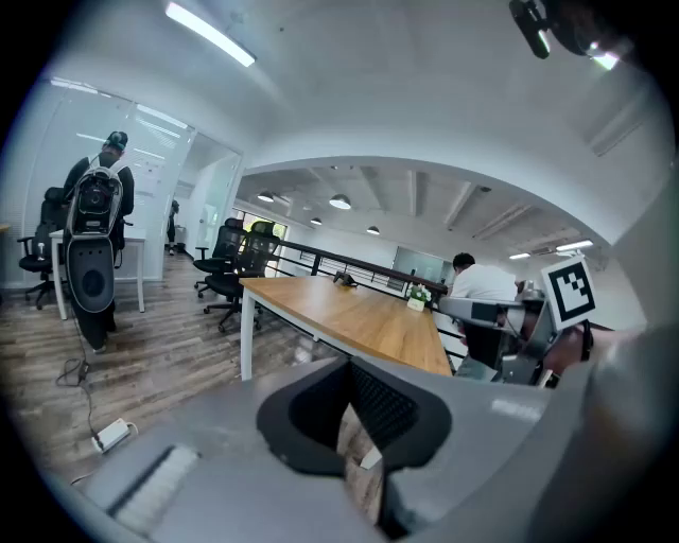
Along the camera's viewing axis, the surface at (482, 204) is 11.4 feet out.
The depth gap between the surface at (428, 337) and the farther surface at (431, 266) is 19.9 feet.
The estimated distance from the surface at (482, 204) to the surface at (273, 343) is 19.0 feet.
